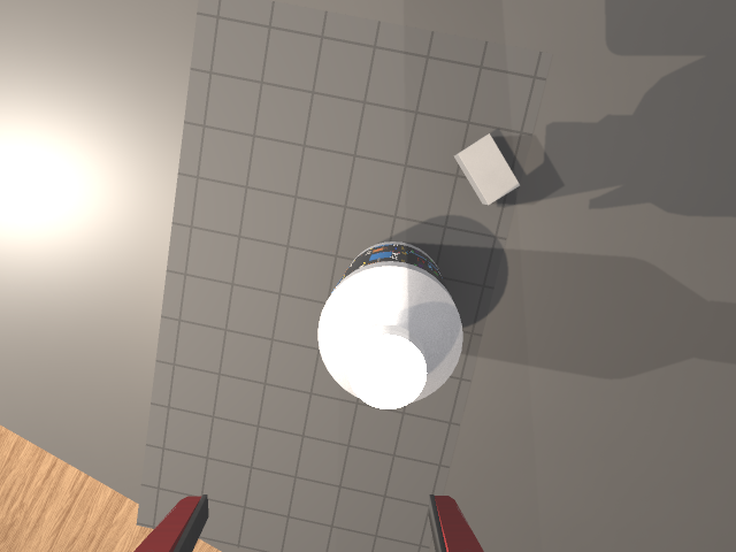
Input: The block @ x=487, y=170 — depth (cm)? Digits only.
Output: 28.8
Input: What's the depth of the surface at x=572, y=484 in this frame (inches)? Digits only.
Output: 13.6
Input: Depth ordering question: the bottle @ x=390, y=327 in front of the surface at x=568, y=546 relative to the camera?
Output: yes
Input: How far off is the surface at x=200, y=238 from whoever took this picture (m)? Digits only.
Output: 0.330
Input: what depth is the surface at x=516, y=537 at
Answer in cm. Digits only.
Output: 35.5
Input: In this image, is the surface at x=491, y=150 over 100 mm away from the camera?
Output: yes
